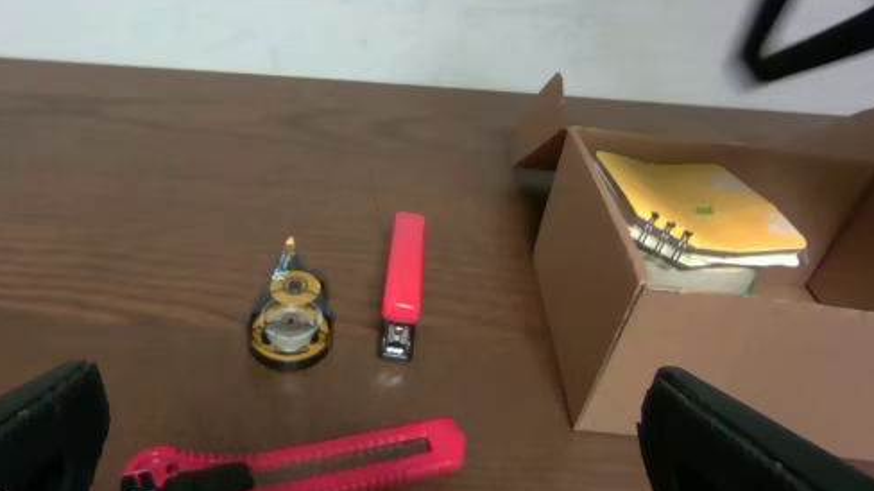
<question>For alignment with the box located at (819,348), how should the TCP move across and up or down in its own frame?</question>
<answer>The in-plane displacement from the gripper axis to the box located at (819,348) amounts to 0.185 meters to the right and 0.090 meters down.</answer>
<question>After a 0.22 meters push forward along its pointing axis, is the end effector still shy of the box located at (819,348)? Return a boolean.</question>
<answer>false</answer>
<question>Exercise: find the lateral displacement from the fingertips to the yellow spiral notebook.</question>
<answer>0.161 meters to the right to line up with the yellow spiral notebook.</answer>
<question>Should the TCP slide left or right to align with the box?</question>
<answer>The box? right.</answer>
